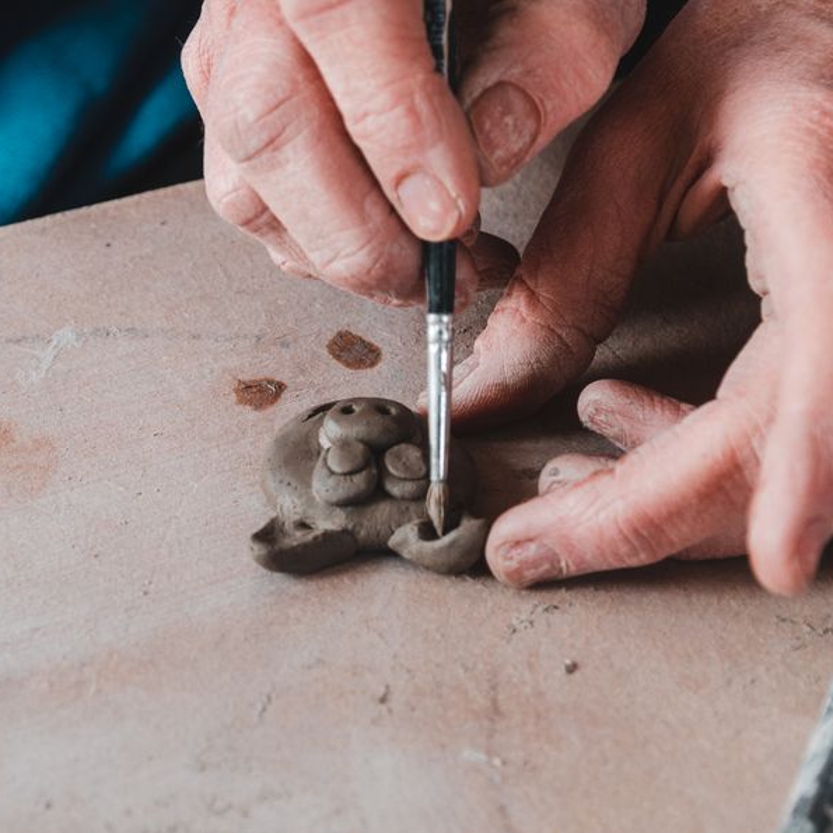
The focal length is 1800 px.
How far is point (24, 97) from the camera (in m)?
0.499
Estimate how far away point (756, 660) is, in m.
0.367
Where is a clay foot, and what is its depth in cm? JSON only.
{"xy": [300, 548], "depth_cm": 37.8}
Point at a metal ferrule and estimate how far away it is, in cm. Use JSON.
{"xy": [440, 391], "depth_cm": 38.5}
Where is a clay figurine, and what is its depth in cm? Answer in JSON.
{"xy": [361, 492], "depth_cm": 38.4}
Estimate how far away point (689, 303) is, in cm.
45.9
